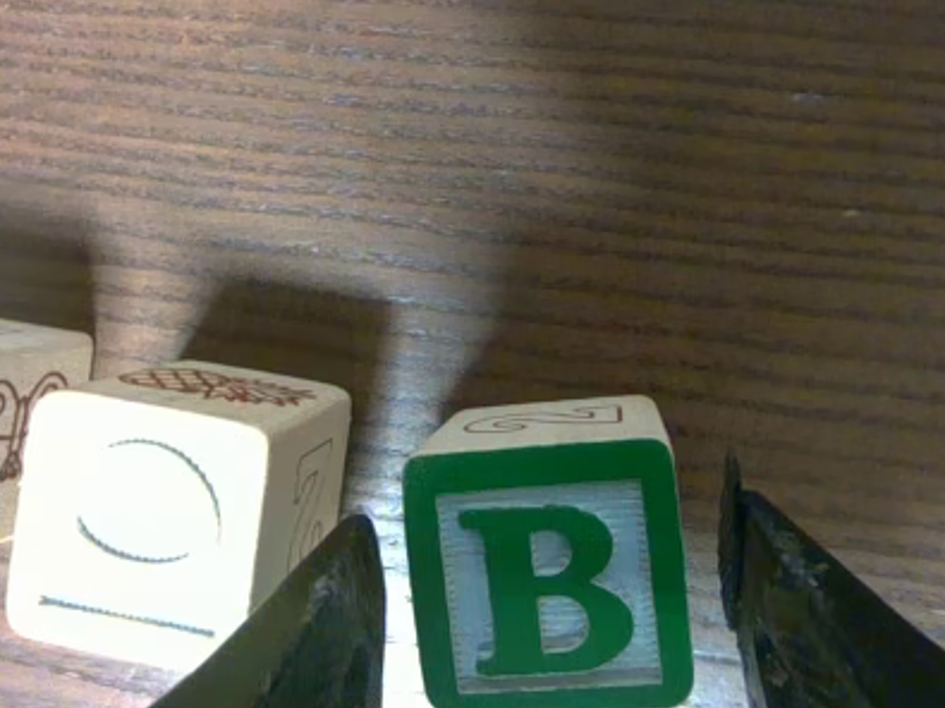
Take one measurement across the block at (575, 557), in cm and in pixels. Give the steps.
Actual size: about 2.9 cm
Endpoints: (409, 571), (683, 548)
Size in pixels = sqrt((683 - 409)^2 + (571 - 548)^2) = 275 px
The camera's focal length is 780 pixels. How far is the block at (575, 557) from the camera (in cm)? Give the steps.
Distance from the camera = focal length * actual size / size in pixels = 780 * 2.9 / 275 = 8.2 cm
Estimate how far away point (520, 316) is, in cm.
11.4
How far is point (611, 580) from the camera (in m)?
0.082
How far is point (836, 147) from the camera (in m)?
0.110
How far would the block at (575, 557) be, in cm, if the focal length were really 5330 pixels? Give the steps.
Distance from the camera = focal length * actual size / size in pixels = 5330 * 2.9 / 275 = 56.2 cm
